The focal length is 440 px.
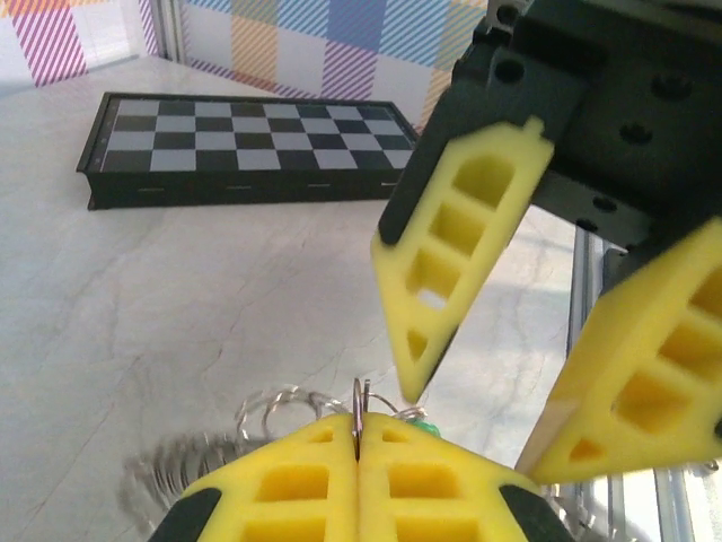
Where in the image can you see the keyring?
[359, 408]

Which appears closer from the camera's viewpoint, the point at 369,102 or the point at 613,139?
the point at 613,139

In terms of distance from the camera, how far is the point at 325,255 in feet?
1.339

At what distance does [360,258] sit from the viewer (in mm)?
412

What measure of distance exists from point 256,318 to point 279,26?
22.28 inches

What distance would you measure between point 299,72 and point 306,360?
1.893 ft

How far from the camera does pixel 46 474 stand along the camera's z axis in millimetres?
237

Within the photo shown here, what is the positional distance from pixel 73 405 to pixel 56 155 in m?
0.326

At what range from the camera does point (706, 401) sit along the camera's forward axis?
7.7 cm

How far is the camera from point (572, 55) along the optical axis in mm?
92

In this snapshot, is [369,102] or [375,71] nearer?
[369,102]

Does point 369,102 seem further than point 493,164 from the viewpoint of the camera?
Yes

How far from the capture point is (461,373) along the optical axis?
0.329 meters

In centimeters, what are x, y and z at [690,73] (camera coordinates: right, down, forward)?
(6.3, -3.7, 8.2)

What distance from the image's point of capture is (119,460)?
248 mm

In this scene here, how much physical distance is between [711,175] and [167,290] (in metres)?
0.341

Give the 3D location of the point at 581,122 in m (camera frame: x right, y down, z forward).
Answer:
(0.055, -0.036, 0.107)

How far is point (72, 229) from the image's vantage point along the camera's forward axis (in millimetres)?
386
